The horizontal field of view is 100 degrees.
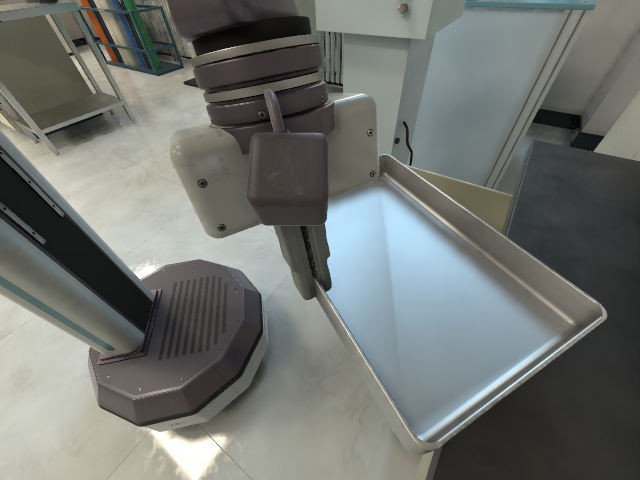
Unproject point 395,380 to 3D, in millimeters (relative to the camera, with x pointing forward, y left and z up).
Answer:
(177, -50, -93)

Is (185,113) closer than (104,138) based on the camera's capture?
No

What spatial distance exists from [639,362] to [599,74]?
2.599 m

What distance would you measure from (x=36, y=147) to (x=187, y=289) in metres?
2.514

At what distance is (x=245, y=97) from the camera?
116mm

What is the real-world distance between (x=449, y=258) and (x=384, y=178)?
5.27 inches

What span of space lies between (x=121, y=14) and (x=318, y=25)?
13.014 ft

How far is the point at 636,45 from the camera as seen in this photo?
154.4 centimetres

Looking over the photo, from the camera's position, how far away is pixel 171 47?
3.776 m

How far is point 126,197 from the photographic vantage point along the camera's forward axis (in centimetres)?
171.8

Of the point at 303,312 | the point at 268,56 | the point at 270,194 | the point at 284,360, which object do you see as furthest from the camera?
the point at 303,312

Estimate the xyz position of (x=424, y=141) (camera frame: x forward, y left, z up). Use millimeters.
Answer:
(1433, -557, 525)

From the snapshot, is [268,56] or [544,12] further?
[544,12]

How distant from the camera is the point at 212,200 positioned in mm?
131

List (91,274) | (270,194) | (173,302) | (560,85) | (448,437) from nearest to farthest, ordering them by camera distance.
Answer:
(270,194) → (448,437) → (91,274) → (173,302) → (560,85)

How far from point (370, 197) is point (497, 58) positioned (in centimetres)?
119.8

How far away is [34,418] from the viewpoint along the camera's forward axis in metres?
0.900

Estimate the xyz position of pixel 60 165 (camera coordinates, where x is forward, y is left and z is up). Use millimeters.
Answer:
(2028, 1959, 562)

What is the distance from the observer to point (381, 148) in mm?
989

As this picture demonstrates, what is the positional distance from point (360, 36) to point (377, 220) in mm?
776

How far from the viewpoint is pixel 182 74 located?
11.397 feet

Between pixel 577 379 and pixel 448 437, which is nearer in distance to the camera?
pixel 448 437

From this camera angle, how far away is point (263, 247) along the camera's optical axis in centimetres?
137.7
